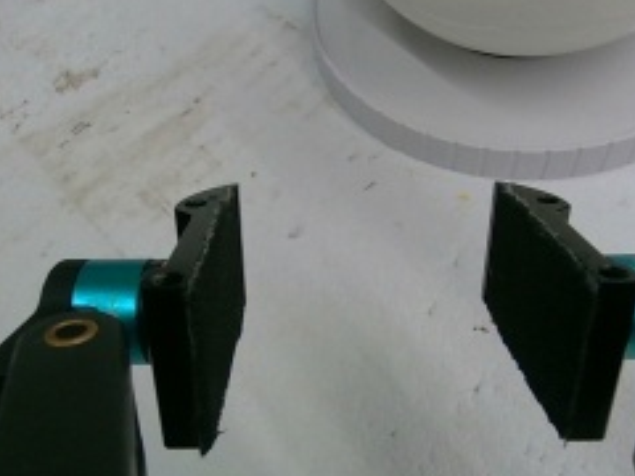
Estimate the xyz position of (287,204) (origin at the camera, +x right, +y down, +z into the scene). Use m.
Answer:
(-0.011, -0.012, 0.208)

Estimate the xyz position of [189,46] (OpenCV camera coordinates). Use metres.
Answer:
(-0.057, -0.086, 0.260)

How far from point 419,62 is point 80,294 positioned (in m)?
0.17

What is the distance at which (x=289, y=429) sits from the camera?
16.7 centimetres

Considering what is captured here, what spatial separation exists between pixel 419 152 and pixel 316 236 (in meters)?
0.05

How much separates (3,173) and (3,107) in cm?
4.0

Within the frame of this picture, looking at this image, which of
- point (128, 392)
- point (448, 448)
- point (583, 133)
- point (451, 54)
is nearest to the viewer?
point (128, 392)

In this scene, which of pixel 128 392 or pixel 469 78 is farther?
pixel 469 78

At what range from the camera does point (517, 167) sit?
0.645 ft

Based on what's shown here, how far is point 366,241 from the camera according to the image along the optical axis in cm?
19.6

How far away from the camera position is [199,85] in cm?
24.6

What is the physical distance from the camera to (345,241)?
19.7 centimetres

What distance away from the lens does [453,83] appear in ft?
0.69

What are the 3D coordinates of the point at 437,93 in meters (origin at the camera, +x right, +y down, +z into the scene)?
(0.043, -0.052, 0.209)

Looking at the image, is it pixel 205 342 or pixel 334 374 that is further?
pixel 334 374

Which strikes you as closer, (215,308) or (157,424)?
(215,308)

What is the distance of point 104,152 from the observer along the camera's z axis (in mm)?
235

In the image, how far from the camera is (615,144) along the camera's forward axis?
18.9 cm

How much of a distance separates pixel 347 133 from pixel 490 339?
0.10 meters

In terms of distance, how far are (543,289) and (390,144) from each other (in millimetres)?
129

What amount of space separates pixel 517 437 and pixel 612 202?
87mm

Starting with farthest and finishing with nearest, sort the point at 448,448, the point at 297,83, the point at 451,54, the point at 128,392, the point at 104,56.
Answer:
1. the point at 104,56
2. the point at 297,83
3. the point at 451,54
4. the point at 448,448
5. the point at 128,392

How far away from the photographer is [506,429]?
0.520 feet
